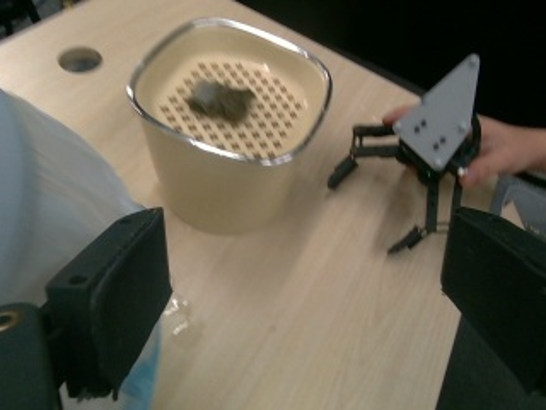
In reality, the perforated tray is 13.5 cm wide.
